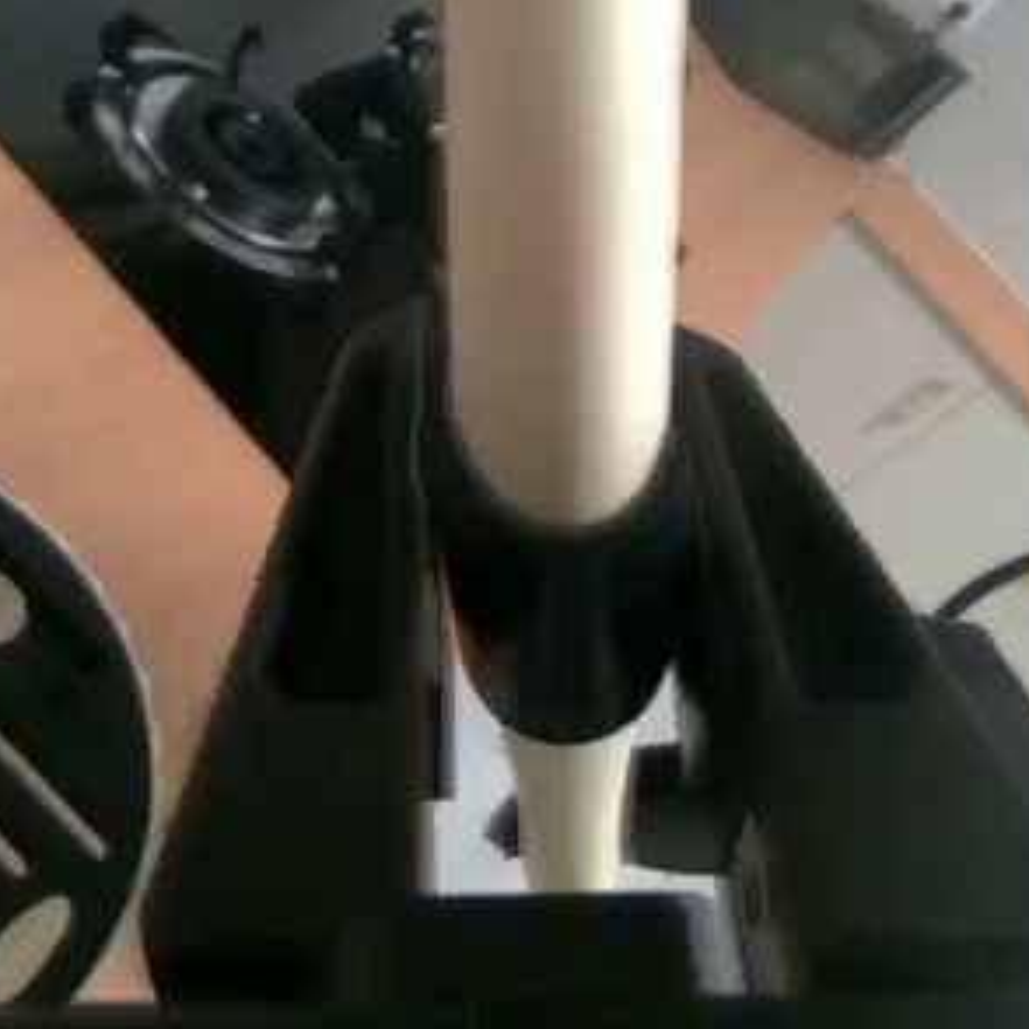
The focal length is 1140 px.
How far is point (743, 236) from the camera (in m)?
1.144
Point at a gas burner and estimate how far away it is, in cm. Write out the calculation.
Pixel: (218, 152)
Edges: (107, 25), (338, 244)
Size in pixels = sqrt((338 - 107)**2 + (244 - 25)**2) = 318 px
Actual size ~ 19.1 cm
Depth = focal length * actual size / size in pixels = 1140 * 19.1 / 318 = 68.5 cm
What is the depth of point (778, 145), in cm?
137.9
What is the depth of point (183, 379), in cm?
58.7
